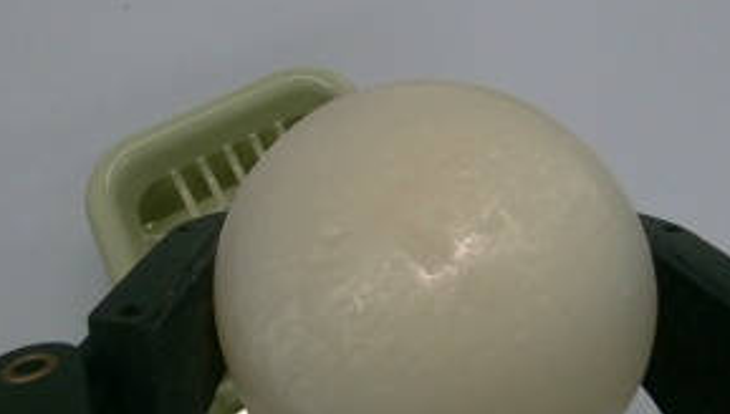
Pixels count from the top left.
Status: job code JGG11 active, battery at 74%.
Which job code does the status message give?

The job code is JGG11.

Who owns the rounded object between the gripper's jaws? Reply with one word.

Unknown

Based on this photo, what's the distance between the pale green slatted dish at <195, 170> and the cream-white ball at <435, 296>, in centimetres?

The distance is about 12.1 centimetres.

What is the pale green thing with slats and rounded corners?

It looks like a plastic soap dish.

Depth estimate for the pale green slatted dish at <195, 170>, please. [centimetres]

About 16.9 centimetres from the camera.

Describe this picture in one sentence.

A dark gripper holds a smooth, cream-colored rounded object above a pale green slatted dish on a plain light surface.

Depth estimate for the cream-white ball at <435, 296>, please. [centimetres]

I'd estimate 6.7 centimetres.

